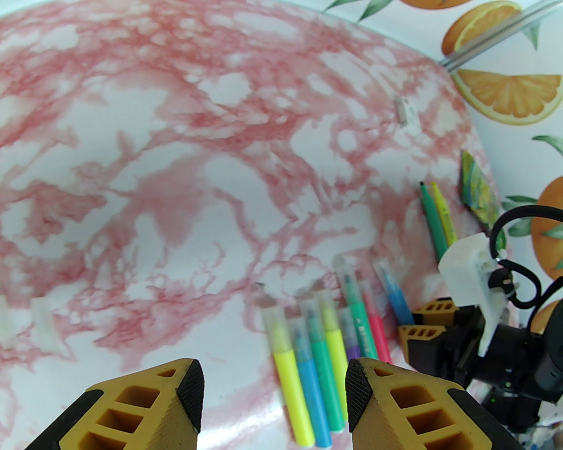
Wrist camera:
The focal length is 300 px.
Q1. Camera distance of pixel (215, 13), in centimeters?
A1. Depth: 26.6 centimeters.

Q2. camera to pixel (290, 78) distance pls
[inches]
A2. Approximately 11.3 inches.

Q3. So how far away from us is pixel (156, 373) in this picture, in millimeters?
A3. 76 millimeters.

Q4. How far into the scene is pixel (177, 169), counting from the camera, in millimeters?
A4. About 214 millimeters.

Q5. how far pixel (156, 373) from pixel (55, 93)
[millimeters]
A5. They're about 234 millimeters apart.

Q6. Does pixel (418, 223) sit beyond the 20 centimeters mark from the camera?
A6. yes

